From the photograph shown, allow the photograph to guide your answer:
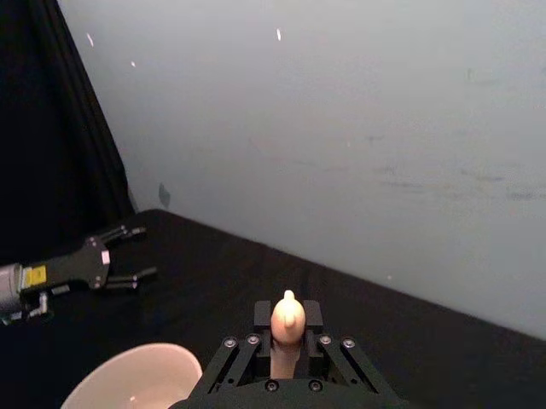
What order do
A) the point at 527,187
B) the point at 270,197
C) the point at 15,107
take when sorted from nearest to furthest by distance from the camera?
the point at 527,187 < the point at 270,197 < the point at 15,107

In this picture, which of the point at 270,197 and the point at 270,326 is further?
the point at 270,197

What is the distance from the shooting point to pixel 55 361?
17.61 inches

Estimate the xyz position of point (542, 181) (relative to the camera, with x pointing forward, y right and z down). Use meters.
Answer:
(0.316, 0.258, -0.022)

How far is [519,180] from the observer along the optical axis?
0.328 m

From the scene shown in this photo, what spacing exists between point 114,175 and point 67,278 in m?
0.663

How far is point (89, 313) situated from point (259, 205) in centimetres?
33.5

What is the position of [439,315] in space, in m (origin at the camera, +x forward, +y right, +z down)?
(0.417, 0.211, 0.139)

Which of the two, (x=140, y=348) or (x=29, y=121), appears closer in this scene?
(x=140, y=348)

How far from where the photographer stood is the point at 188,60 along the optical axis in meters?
0.598

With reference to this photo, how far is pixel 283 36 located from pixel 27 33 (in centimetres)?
77.1

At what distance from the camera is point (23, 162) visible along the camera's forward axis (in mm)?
867

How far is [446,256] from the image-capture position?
41.3 cm

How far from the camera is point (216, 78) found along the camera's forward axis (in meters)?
0.567

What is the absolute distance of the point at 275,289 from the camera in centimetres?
51.9

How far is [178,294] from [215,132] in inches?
11.72

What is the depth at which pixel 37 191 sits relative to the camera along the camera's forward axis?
2.953ft
